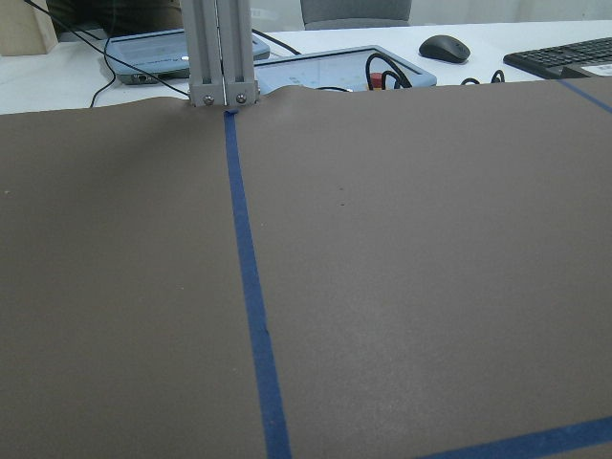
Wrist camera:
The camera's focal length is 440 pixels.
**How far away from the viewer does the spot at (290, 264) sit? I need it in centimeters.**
30.9 centimeters

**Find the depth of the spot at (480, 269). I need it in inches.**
12.1 inches

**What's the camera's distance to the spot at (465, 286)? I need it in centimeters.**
29.4 centimeters

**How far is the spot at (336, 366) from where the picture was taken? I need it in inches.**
9.6 inches

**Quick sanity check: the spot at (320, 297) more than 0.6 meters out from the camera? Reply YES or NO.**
NO

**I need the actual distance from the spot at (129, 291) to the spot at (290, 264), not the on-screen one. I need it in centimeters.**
10.6 centimeters

